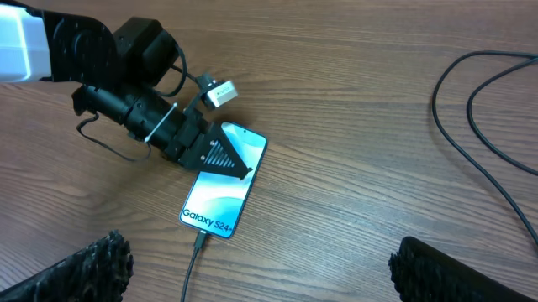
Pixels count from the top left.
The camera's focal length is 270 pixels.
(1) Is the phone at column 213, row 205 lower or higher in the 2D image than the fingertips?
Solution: Higher.
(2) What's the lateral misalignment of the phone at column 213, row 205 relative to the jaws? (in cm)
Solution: Left by 7.5 cm.
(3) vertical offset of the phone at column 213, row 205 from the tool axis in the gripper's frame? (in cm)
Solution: Down by 15.7 cm.
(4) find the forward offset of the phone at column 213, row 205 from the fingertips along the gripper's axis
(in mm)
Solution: 240 mm.
